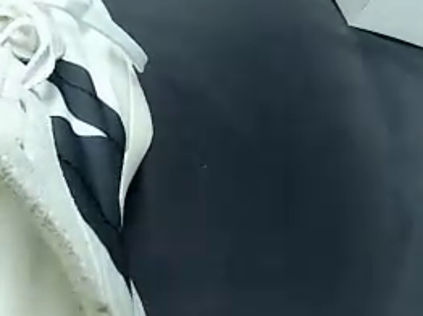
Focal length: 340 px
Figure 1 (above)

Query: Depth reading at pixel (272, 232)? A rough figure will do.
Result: 23 cm
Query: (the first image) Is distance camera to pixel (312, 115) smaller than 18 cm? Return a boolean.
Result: False
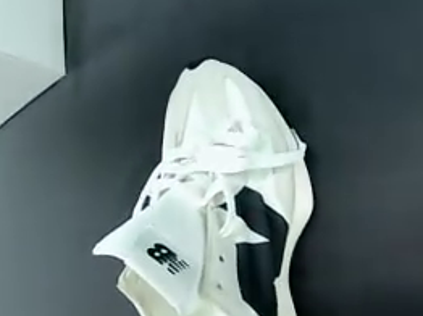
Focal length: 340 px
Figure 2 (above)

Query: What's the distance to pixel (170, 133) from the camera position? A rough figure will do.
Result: 26 cm
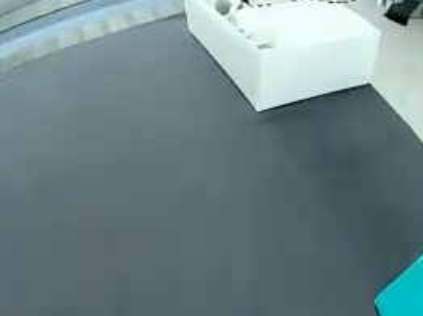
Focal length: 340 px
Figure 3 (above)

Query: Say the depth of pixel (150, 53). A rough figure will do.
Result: 82 cm
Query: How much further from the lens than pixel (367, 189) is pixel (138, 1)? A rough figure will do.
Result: 66 cm
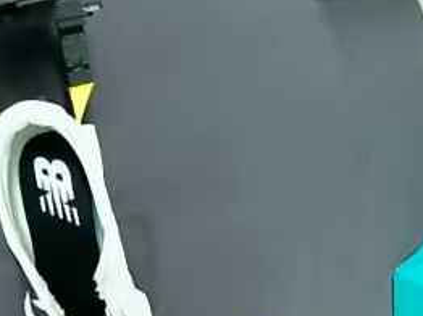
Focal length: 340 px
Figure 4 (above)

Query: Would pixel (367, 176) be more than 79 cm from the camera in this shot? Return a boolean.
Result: False
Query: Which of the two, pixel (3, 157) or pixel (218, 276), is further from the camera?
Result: Pixel (218, 276)
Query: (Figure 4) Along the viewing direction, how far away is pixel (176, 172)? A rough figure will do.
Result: 33 cm
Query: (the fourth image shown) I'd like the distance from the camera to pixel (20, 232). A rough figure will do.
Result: 22 cm
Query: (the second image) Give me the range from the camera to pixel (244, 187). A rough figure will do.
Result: 22 cm
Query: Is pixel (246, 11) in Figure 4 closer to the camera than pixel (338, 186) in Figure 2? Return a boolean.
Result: False
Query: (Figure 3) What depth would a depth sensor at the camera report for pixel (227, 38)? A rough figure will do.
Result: 66 cm
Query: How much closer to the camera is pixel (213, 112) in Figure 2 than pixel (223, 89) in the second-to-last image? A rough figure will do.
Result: 46 cm
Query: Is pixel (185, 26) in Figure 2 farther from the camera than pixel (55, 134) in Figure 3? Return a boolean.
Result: False
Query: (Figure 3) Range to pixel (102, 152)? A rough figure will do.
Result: 60 cm
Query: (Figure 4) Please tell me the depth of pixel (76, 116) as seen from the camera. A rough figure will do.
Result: 27 cm
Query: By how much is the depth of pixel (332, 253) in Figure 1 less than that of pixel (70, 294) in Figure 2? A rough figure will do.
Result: 15 cm
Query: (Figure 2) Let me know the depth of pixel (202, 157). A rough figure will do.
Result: 21 cm
